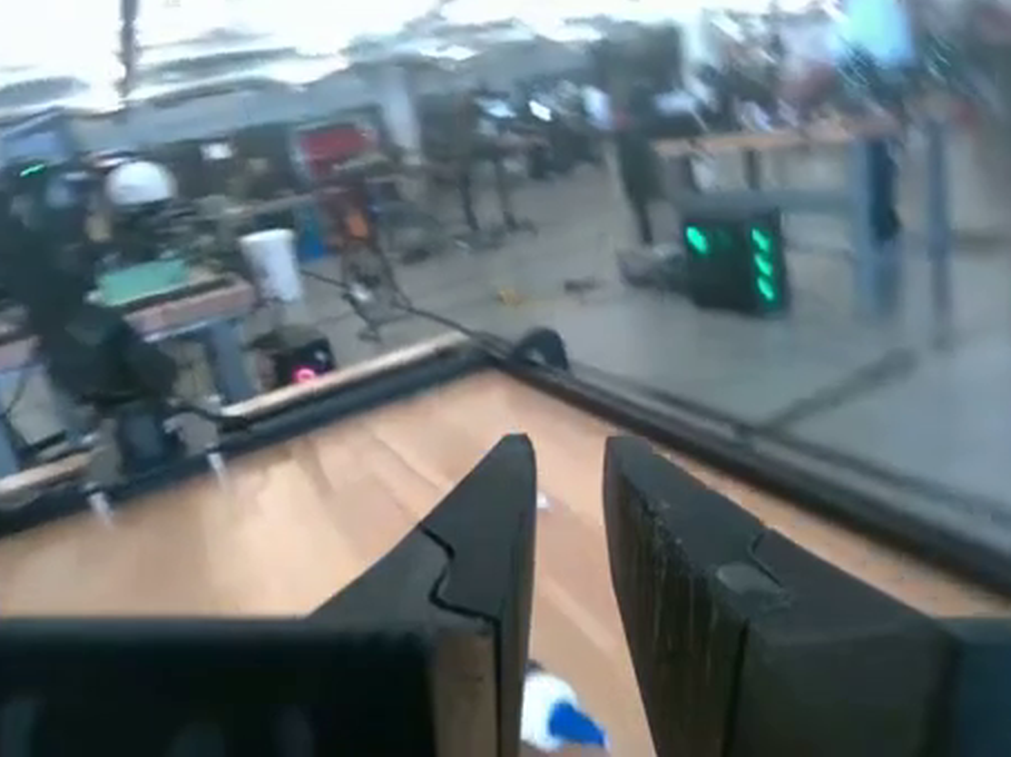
Would the computer tower @ (x=735, y=259) go between two walls 0.21 meters apart?
a: Yes b: No
b
Work out how far the bottle @ (x=557, y=724) is from the computer tower @ (x=735, y=259).
a: 3.35 meters b: 1.75 meters
a
